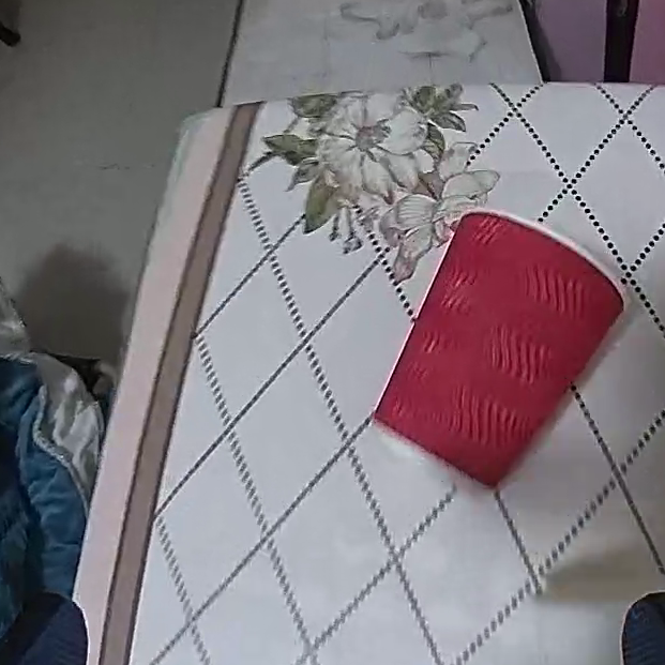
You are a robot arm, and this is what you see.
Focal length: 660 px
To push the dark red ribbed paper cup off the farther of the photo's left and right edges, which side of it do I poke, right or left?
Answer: Right.
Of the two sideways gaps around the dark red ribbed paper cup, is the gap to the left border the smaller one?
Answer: No.
